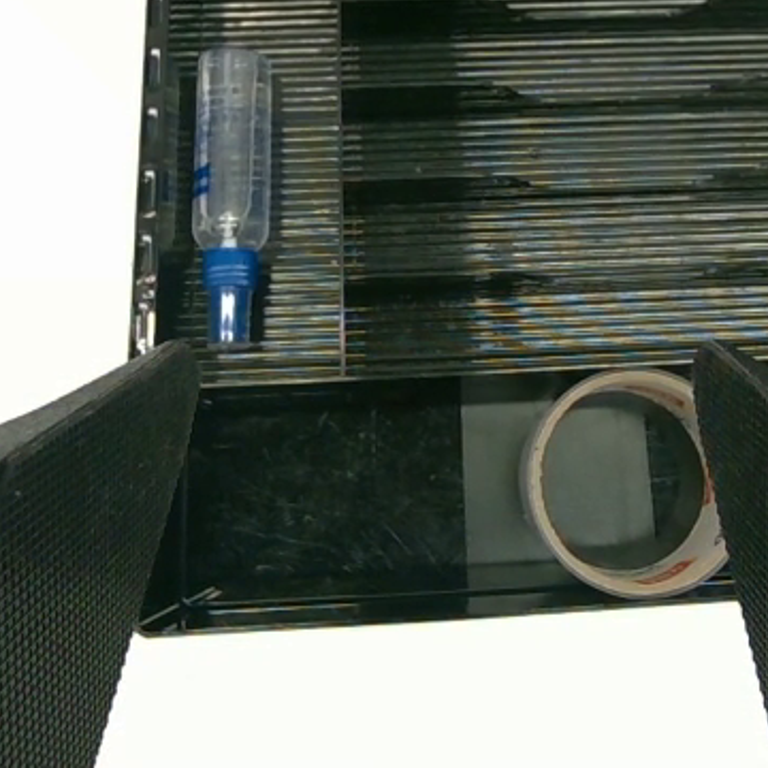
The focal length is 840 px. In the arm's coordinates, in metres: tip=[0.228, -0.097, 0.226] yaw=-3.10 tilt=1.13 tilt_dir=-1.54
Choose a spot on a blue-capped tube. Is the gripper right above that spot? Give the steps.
Blue-capped tube: pixel (227, 182)
Where the gripper would land: (446, 463)
Error right in the picture ~ -0.092 m
Error up in the picture ~ 0.113 m
Picture right, in the arm's axes = (cos(yaw), sin(yaw)) = (cos(-3.10), sin(-3.10)) = (-0.999, -0.042)
Picture up, in the arm's axes = (-sin(yaw), cos(yaw)) = (0.042, -0.999)
Move = error right * picture right + error up * picture up = -0.092 * (-0.999, -0.042) + 0.113 * (0.042, -0.999) = (0.097, -0.109) m
Goal = tip + move = (0.228, -0.097) + (0.097, -0.109) = (0.325, -0.206) m
Length of the move = sqrt(0.097**2 + (-0.109)**2) = 0.146 m
Lined up (within 0.02 m)? 0.146 >= 0.02, so no
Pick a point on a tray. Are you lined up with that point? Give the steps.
Tray: pixel (638, 193)
Where the gripper would land: (446, 463)
Error right in the picture ~ 0.087 m
Error up in the picture ~ 0.119 m
Picture right, in the arm's axes = (cos(yaw), sin(yaw)) = (cos(-3.10), sin(-3.10)) = (-0.999, -0.042)
Picture up, in the arm's axes = (-sin(yaw), cos(yaw)) = (0.042, -0.999)
Move = error right * picture right + error up * picture up = 0.087 * (-0.999, -0.042) + 0.119 * (0.042, -0.999) = (-0.082, -0.123) m
Goal = tip + move = (0.228, -0.097) + (-0.082, -0.123) = (0.146, -0.220) m
Length of the move = sqrt((-0.082)**2 + (-0.123)**2) = 0.148 m
Lined up (within 0.02 m)? 0.148 >= 0.02, so no
